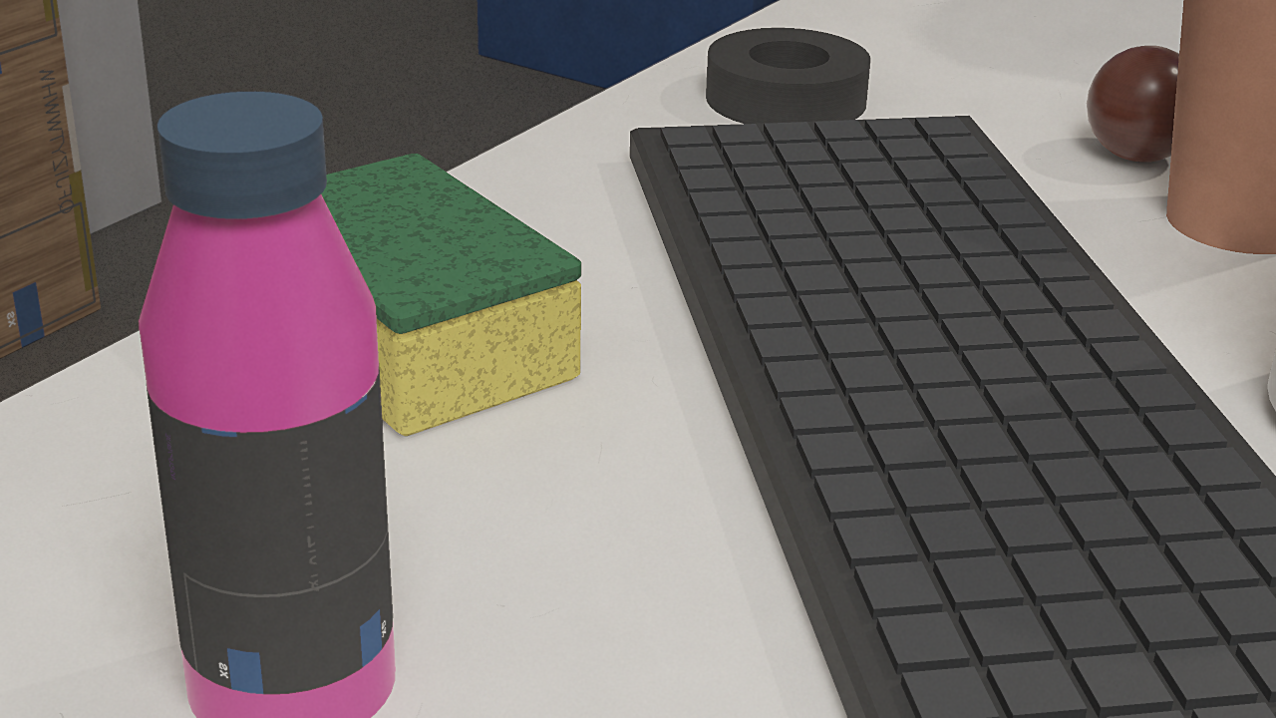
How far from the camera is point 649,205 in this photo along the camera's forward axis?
24.00 inches

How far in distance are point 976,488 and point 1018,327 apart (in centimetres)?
8.8

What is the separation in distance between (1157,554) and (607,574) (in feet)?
0.428

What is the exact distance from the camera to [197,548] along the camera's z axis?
35.2 cm

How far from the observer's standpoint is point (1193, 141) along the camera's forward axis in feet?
1.929

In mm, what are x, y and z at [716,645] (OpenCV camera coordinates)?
(18, 66, 407)

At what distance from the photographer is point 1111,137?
64.6 cm

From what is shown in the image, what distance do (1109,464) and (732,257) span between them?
0.144 meters

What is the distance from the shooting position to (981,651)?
1.249 feet

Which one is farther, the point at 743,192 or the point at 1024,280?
the point at 743,192

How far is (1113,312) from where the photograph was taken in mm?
519

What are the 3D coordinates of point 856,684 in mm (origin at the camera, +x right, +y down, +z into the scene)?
(47, 70, 377)

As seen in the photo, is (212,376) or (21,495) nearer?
(212,376)

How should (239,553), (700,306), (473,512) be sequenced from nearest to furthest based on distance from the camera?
(239,553)
(473,512)
(700,306)

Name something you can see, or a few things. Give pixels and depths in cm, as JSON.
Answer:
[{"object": "keyboard", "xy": [966, 430], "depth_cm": 46.0}, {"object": "bottle", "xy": [267, 420], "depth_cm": 33.4}]

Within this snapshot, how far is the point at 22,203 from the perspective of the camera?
206.9cm

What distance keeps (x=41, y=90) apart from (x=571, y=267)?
171.7cm

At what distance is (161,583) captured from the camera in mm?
422
